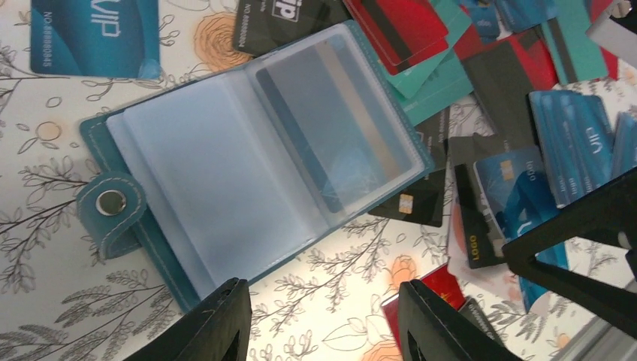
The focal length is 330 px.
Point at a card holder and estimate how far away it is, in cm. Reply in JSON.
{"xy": [268, 150], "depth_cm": 16.4}
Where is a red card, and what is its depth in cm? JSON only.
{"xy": [439, 280], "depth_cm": 19.7}
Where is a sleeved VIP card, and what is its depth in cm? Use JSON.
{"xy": [275, 22], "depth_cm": 18.7}
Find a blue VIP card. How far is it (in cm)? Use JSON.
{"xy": [94, 35], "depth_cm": 15.7}
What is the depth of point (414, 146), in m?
0.19
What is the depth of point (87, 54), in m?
0.15
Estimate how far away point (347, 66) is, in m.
0.18
